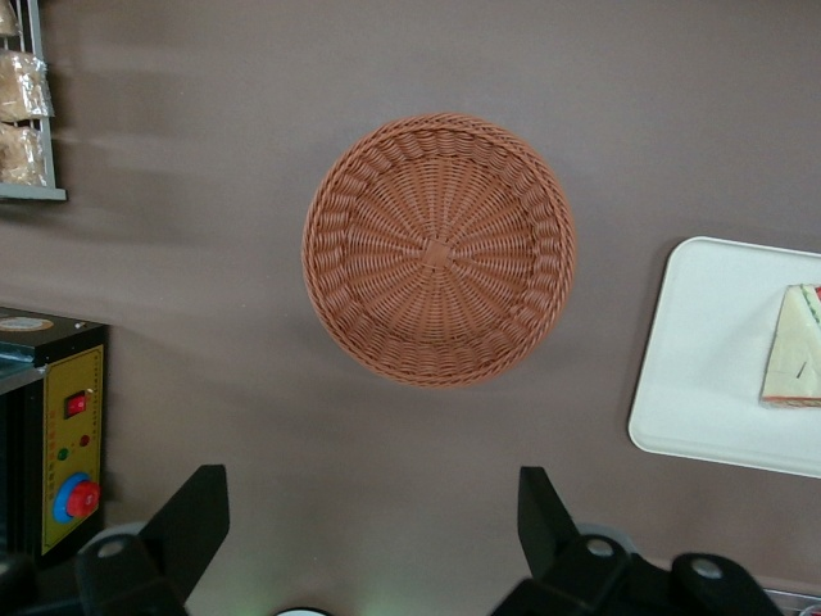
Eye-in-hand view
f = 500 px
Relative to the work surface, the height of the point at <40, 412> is 5.4 inches.
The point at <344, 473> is 0.0 inches above the work surface.
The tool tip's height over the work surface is 17.2 inches.
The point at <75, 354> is 3.5 inches above the work surface.
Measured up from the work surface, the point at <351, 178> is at 1.4 inches.
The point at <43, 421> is 5.3 inches above the work surface.
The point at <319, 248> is 1.5 inches above the work surface.
